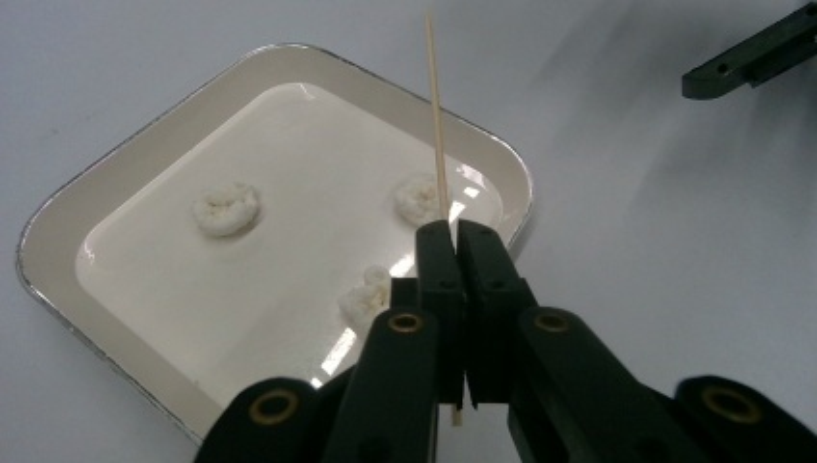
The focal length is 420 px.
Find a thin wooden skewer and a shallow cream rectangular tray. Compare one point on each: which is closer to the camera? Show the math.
Thin wooden skewer: pixel (430, 27), depth ≈ 23.7 cm
Shallow cream rectangular tray: pixel (209, 313), depth ≈ 15.0 cm
Depths: 15.0 < 23.7
Closer to the camera: shallow cream rectangular tray
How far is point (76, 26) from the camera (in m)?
0.232
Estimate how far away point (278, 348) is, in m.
0.144
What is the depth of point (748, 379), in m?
0.147
